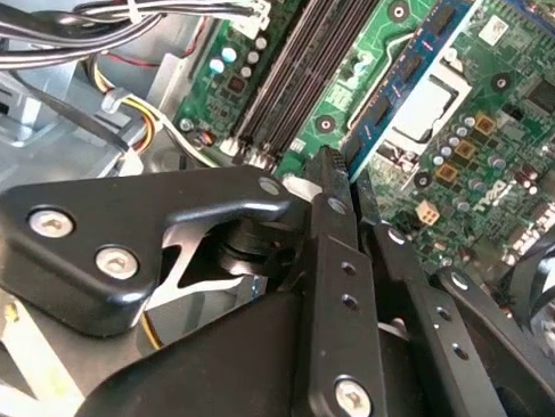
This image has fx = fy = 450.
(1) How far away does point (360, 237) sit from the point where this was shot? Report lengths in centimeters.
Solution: 12.9 centimeters
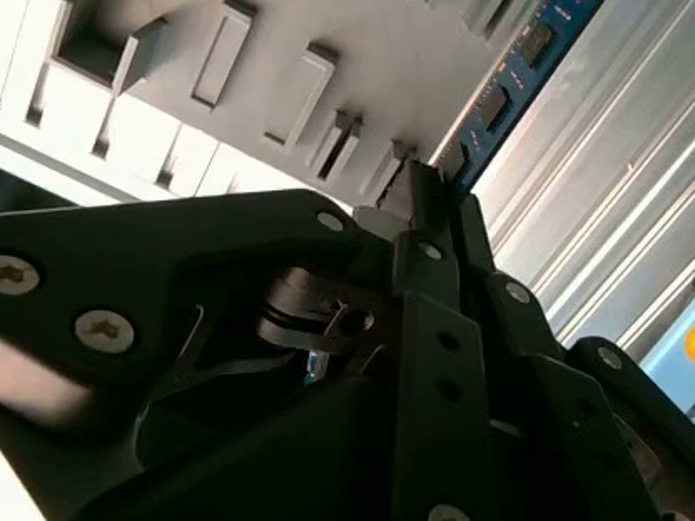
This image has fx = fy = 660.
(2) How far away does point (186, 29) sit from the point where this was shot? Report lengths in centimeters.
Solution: 35.1 centimeters
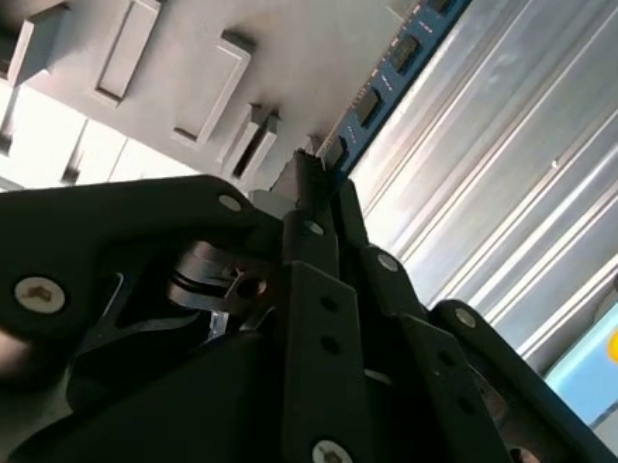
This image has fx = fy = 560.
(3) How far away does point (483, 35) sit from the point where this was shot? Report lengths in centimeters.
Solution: 28.3 centimeters
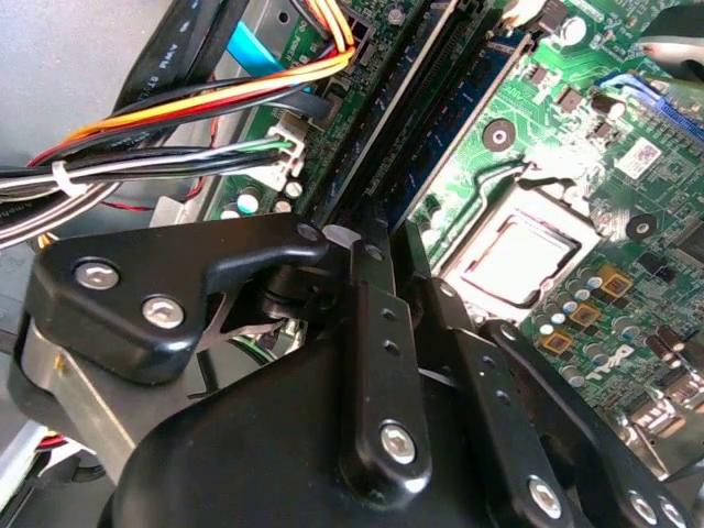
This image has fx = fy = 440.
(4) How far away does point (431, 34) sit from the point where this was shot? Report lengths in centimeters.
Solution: 11.4 centimeters
